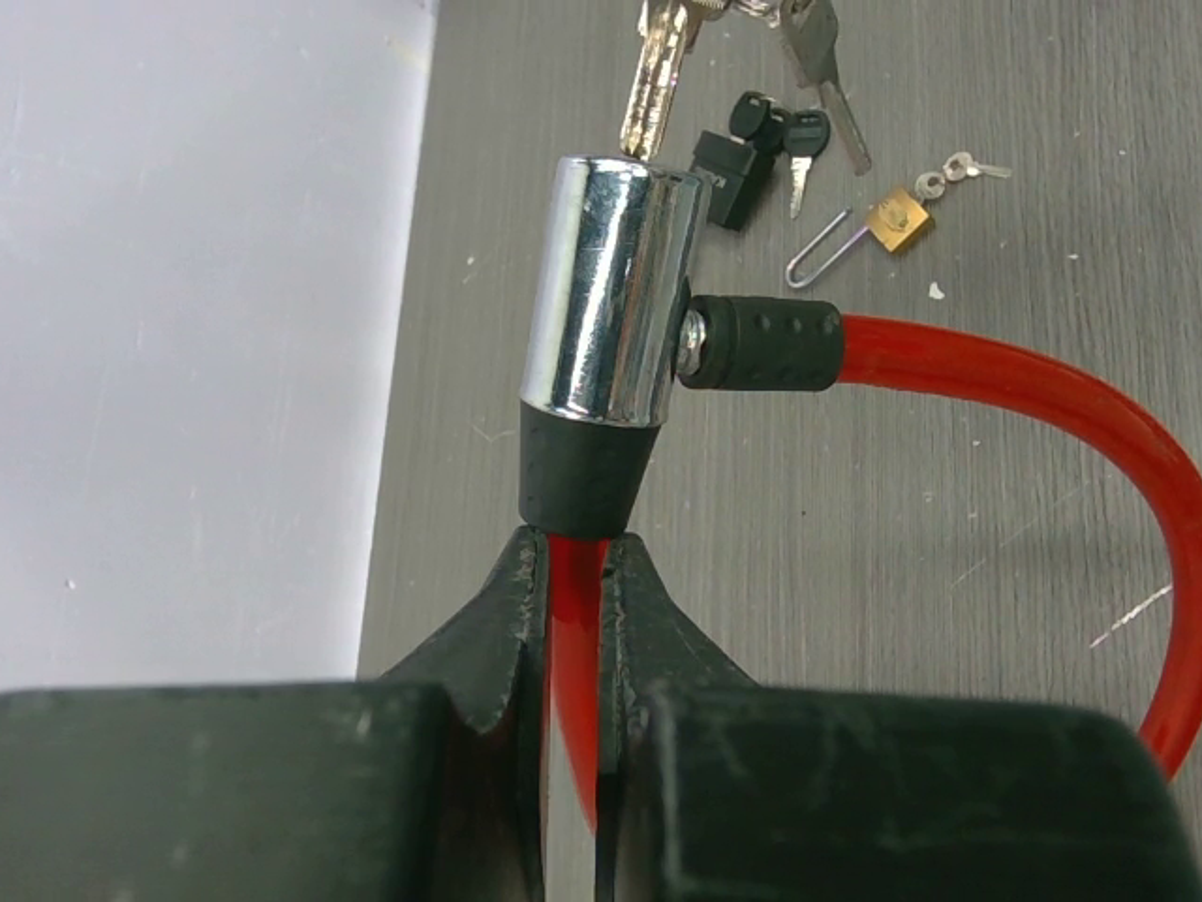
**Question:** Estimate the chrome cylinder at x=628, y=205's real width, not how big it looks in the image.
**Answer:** approximately 22 mm

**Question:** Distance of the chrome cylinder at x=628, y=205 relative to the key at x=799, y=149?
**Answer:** approximately 412 mm

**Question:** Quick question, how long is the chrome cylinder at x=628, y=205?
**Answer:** approximately 38 mm

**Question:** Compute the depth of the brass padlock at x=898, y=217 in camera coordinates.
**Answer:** approximately 424 mm

